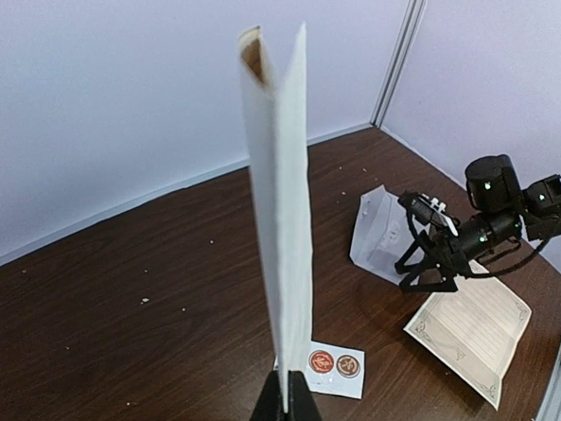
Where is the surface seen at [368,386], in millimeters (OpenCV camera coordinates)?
(111, 221, 350)

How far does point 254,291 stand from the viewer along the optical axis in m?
0.43

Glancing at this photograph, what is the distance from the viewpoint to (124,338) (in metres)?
0.34

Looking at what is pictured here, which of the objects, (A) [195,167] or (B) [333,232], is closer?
(B) [333,232]

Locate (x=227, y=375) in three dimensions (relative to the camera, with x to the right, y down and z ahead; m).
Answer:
(-0.063, 0.194, 0.339)

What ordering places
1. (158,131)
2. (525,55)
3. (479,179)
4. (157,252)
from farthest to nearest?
(525,55)
(158,131)
(157,252)
(479,179)

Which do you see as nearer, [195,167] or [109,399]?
[109,399]

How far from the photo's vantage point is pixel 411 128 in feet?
2.78

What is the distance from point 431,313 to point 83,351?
50.0cm

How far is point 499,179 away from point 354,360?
1.002ft

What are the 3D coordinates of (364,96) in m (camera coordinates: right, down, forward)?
(0.229, -0.311, 0.815)

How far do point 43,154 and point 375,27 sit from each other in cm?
73.0

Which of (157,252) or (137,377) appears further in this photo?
(157,252)

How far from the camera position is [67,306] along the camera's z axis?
356 millimetres

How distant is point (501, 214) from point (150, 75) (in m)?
0.54

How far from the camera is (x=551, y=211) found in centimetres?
31.5

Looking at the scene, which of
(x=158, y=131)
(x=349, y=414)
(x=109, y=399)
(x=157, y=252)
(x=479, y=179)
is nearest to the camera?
(x=109, y=399)

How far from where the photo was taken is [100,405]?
27.8 cm

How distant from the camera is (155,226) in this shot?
1.589ft

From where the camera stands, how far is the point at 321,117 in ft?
2.46

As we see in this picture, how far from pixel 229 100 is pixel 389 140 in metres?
0.48

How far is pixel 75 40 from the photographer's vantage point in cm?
31.1

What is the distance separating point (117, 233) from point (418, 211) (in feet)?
1.49
